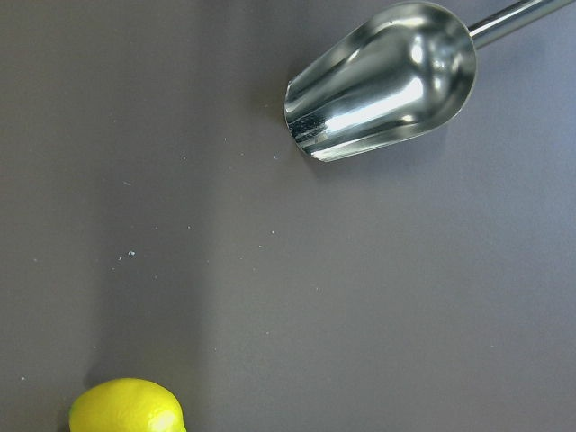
how far away is the spot at 299,152 from the camera in this shot Answer: 35.1cm
Estimate the camera's range to the spot at 104,185. Answer: 34.5cm
I want to know how far the spot at 142,244 is from the camera. Answer: 34.9cm
Is the spot at 398,176 in excess of 60cm from the lens? (yes/no) Answer: no
How far does the spot at 299,152 sit from the spot at 398,176? Answer: 8.7cm
What is the depth value of the spot at 160,180? Answer: 34.7cm
The spot at 160,180 from the spot at 142,244, distance? Answer: 5.6cm
Estimate the distance between the camera and the spot at 554,116. Answer: 35.9cm
